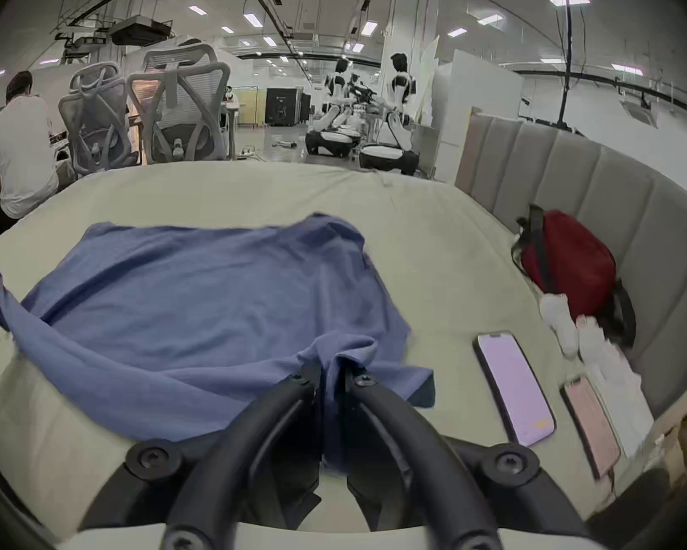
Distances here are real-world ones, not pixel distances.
(1) Point [524, 310] and point [320, 154]: distance?
Solution: approx. 3527mm
(2) How far are the shirt @ [205, 269] and point [512, 108] from each other?
Solution: approx. 3437mm
(3) If you measured from the camera, would point [219, 205] or point [524, 310] be closer?
Solution: point [524, 310]
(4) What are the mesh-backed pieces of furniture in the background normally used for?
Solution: Sitting on
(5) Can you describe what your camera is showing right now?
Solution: A black gripper is holding part of a blue cloth on a pale covered surface, with two phones and a red bag to the right, and chairs, a person and white robots in a large bright room behind.
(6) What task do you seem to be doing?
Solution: Folding or spreading out a garment
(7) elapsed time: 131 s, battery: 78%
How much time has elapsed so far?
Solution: 131 seconds have elapsed so far.
